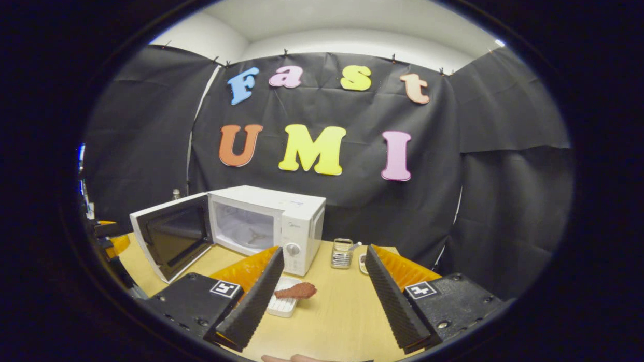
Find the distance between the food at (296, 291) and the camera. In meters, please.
roughly 0.31 m
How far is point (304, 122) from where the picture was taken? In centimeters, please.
roughly 89 cm
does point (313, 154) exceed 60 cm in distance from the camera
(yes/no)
yes
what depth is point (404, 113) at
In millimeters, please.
roughly 797 mm
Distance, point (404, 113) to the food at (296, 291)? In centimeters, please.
roughly 104 cm
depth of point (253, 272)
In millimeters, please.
roughly 93 mm
